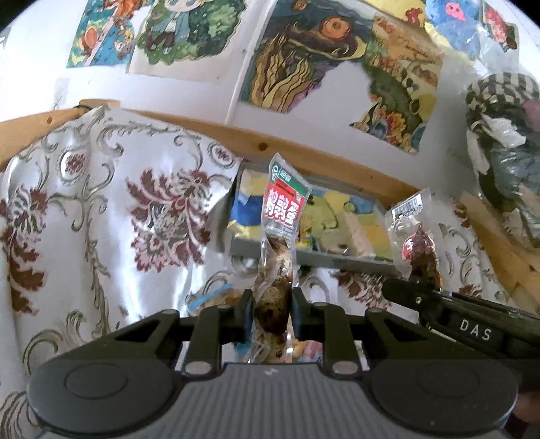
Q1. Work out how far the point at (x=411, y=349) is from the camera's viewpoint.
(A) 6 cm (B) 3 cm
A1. (A)

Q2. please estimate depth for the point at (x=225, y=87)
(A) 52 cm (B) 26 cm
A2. (A)

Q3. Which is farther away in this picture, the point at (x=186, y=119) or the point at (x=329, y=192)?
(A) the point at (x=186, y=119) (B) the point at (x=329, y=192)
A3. (B)

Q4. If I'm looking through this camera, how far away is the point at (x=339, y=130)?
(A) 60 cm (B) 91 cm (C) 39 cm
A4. (A)

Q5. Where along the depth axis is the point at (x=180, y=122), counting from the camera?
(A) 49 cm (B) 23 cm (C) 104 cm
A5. (A)

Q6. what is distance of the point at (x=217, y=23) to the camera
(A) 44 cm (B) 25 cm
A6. (A)

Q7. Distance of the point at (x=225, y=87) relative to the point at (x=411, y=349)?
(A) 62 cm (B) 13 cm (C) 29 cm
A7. (A)

